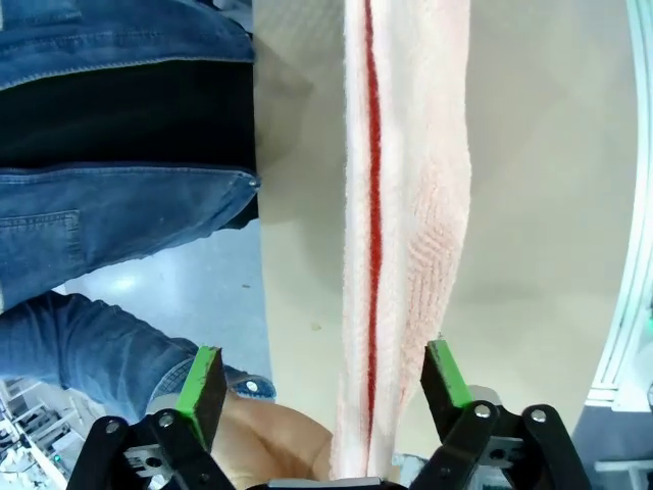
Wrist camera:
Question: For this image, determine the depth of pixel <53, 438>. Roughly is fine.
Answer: 349 centimeters

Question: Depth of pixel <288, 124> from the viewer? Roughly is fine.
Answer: 57 centimeters

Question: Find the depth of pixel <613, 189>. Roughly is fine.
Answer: 40 centimeters

